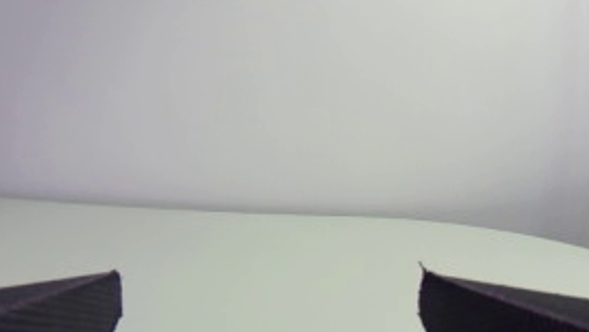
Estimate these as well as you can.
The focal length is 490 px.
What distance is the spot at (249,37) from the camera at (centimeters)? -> The spot at (249,37) sits about 75.1 cm away.
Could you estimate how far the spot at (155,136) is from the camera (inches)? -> It's about 30.9 in away.
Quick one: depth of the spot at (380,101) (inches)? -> About 30.5 in.
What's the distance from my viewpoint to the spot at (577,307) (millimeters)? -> The depth is 66 mm.
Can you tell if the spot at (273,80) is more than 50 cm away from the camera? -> yes
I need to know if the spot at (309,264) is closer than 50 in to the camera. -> yes
